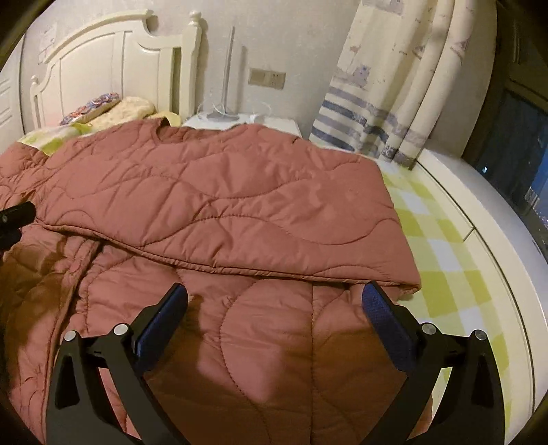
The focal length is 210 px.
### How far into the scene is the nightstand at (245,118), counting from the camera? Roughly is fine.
~89 cm

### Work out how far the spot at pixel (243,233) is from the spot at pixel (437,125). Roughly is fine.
~76 cm

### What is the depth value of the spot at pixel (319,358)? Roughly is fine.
~10 cm

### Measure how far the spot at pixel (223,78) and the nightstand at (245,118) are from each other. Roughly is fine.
~25 cm

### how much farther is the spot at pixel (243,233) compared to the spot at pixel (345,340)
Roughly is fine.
~3 cm

